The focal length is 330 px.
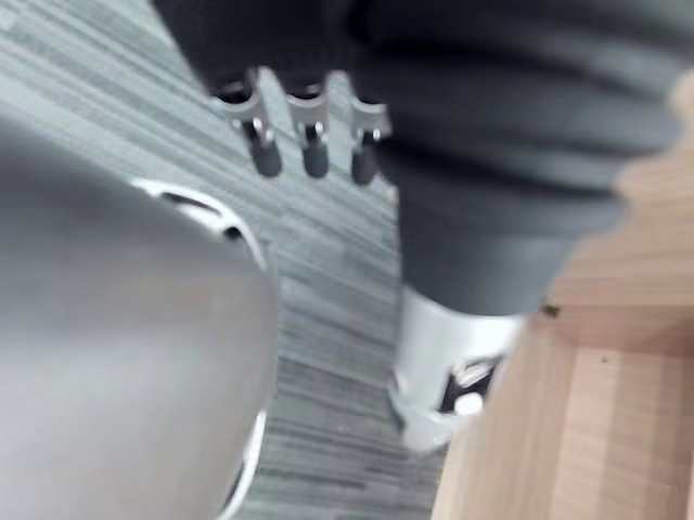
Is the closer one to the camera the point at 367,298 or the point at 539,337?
the point at 367,298

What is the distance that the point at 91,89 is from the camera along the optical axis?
51.6cm

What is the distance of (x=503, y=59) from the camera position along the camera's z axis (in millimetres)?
66

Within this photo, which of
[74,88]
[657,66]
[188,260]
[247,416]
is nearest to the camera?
[657,66]

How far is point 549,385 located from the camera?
0.883 m

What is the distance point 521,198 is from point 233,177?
0.615m

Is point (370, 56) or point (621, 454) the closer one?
point (370, 56)

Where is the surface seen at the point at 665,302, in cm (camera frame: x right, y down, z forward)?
(52.5, 6.1, 54.8)

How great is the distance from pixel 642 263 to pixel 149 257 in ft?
2.126

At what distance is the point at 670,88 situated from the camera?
0.219 feet

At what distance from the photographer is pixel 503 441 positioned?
2.622 feet

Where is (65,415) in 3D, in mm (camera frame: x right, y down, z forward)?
(-61, 31, 68)

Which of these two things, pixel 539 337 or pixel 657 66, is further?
pixel 539 337

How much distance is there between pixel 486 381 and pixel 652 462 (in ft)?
2.942

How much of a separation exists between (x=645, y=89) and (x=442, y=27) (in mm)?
43

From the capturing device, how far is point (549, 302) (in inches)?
29.02

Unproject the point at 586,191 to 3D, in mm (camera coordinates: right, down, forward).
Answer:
(53, -17, 75)

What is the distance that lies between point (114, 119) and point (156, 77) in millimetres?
107

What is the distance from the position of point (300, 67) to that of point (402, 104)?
4.1cm

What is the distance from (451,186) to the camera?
0.268 ft

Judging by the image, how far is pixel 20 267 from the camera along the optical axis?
2.62 inches

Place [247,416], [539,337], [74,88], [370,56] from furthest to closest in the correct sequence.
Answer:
[539,337] > [74,88] > [247,416] > [370,56]

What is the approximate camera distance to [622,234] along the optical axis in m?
0.477
